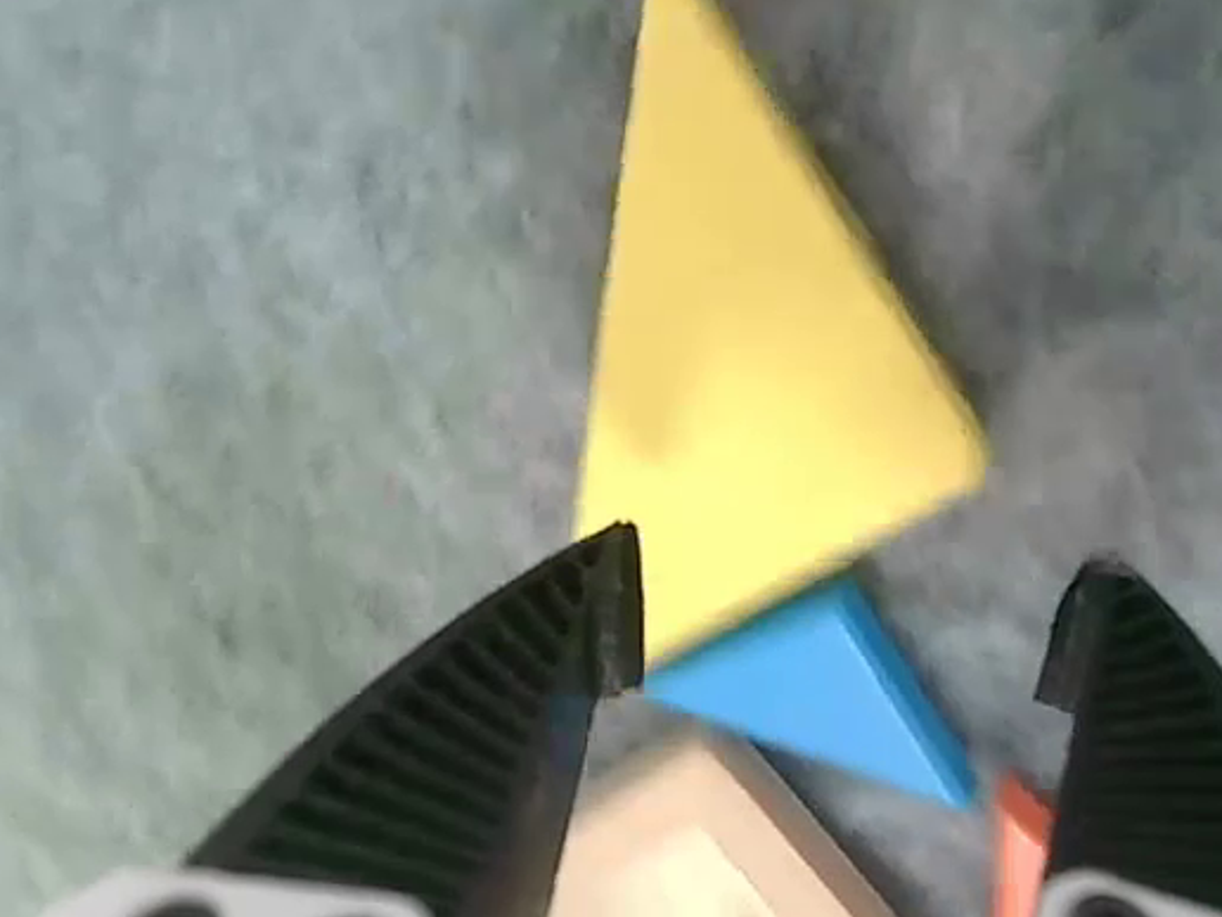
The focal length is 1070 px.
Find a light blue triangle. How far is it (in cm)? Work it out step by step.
Pixel: (813, 681)
Edge pixels: (803, 754), (858, 586)
Size in the image = √((858 - 803)² + (754 - 586)²) = 177 px
Actual size ≈ 2.4 cm
Depth = focal length × actual size / size in the image = 1070 × 2.4 / 177 = 14.5 cm
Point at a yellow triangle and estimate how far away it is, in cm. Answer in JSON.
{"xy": [777, 415], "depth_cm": 12.9}
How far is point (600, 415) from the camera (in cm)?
13.6
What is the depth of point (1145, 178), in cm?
11.9
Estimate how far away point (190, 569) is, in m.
0.174
